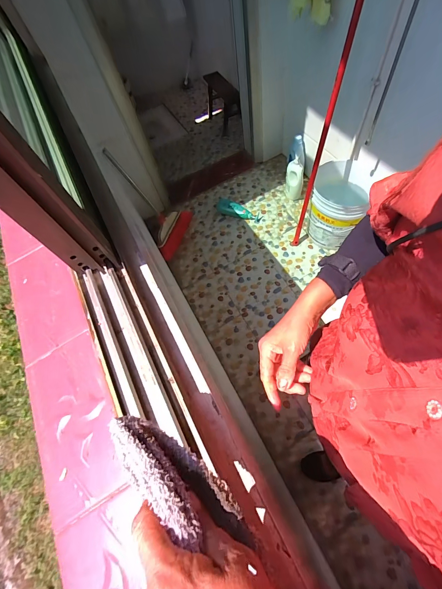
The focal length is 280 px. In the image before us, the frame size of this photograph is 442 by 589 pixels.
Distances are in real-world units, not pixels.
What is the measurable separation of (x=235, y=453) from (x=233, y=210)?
156.7 cm

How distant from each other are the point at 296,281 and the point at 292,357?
114.9cm

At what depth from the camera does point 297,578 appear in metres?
0.291

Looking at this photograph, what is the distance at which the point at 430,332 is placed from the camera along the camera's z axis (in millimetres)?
203

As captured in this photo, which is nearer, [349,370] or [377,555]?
[349,370]

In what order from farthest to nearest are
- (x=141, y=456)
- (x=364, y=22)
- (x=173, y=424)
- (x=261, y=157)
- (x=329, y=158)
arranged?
(x=261, y=157) > (x=329, y=158) > (x=364, y=22) > (x=173, y=424) > (x=141, y=456)

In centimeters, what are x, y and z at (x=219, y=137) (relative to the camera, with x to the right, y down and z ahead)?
(-0.2, -124.6, 209.7)

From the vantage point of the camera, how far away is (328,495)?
1094 millimetres

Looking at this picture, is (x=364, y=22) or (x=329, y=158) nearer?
(x=364, y=22)

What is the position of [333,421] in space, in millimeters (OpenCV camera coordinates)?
(128, 140, 323)

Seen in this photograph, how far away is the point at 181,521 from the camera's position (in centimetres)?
19.8

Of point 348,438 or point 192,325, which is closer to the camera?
point 348,438

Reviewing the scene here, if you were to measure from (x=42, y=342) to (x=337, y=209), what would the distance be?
1244mm

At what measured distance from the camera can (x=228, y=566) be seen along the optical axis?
0.175 meters

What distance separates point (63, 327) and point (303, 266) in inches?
51.14

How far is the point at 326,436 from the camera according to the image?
0.357 metres

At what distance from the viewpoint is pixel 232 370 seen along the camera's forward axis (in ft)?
4.425

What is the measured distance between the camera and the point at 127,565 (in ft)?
1.027

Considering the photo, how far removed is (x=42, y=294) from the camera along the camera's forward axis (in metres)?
0.470

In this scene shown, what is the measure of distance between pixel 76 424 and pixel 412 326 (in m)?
0.391

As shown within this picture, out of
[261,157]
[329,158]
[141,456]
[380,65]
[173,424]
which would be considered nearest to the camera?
[141,456]

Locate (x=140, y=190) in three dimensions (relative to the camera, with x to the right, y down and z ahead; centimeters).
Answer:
(-42.9, -57.7, 151.6)

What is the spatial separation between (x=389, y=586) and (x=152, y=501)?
4.083ft
